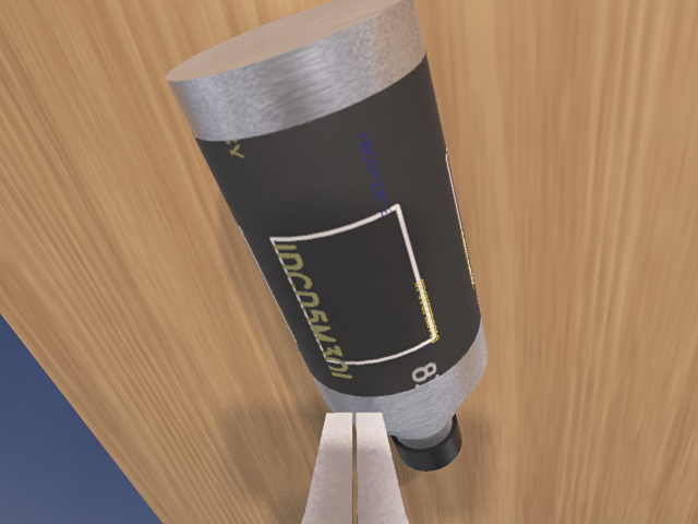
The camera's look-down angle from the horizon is 51 deg.
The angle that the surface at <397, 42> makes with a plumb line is 25 deg.
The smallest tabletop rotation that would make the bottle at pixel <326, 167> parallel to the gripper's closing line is 73 deg.
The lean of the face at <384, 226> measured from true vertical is 54 deg.
